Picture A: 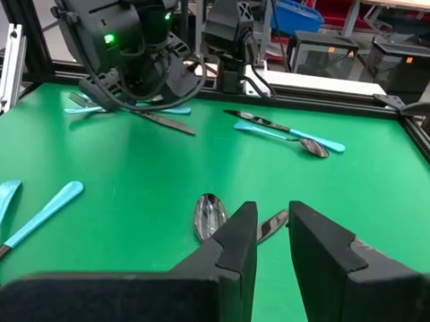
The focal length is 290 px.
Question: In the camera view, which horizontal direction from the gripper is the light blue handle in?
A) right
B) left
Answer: B

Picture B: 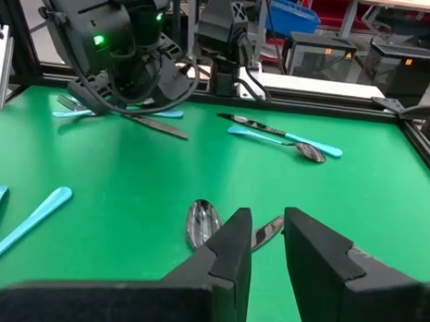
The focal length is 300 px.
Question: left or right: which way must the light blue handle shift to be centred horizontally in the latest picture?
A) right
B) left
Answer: A

